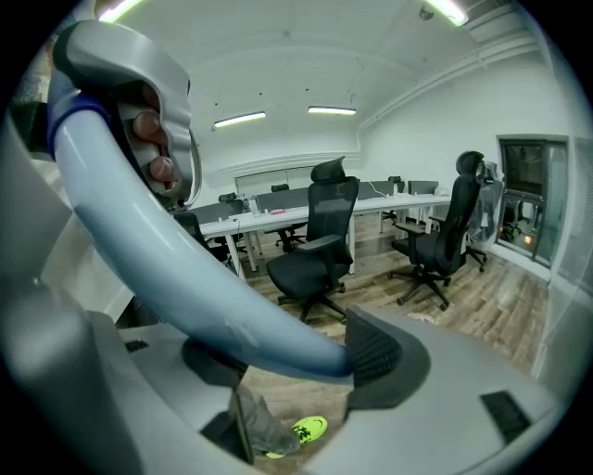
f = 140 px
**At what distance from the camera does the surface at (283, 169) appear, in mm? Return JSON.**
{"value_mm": 4863}

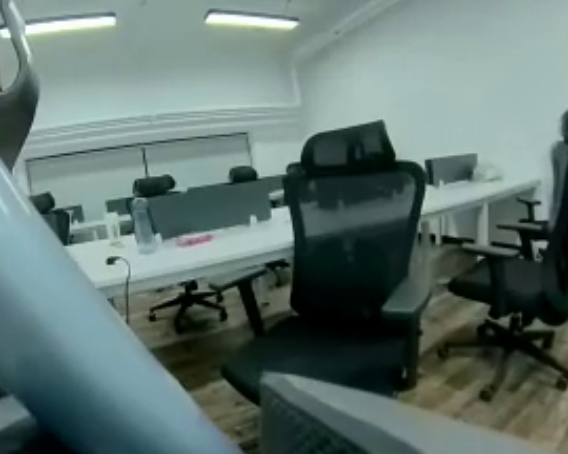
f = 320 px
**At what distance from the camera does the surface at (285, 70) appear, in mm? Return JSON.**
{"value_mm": 5382}

